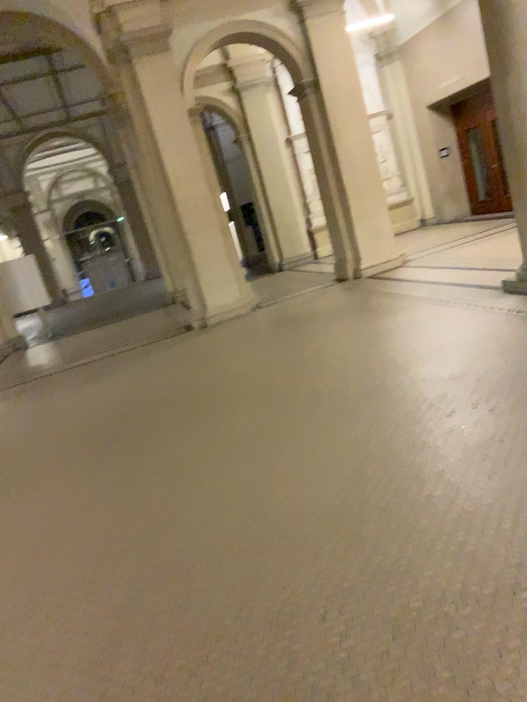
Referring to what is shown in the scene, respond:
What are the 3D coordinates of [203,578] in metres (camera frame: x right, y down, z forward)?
(-0.25, 1.01, 2.52)

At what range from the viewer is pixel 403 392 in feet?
13.3

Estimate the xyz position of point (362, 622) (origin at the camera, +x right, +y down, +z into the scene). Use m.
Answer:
(0.34, 0.96, 2.01)

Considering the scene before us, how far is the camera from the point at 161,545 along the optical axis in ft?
9.50

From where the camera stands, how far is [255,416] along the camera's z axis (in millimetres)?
4352

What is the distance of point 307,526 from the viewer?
269 centimetres

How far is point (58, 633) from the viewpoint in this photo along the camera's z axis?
2.43 m

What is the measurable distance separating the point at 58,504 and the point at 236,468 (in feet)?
4.03

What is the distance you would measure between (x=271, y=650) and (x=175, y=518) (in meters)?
1.25

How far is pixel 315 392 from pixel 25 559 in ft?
7.61

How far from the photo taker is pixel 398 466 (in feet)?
9.94

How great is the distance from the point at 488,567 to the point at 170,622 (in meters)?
1.22

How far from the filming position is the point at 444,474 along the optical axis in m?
2.82

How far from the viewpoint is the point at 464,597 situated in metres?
1.99

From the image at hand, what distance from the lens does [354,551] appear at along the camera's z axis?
7.91 feet

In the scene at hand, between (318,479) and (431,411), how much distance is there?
3.08 ft

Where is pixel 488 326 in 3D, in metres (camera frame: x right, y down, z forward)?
(1.89, -0.14, 4.89)
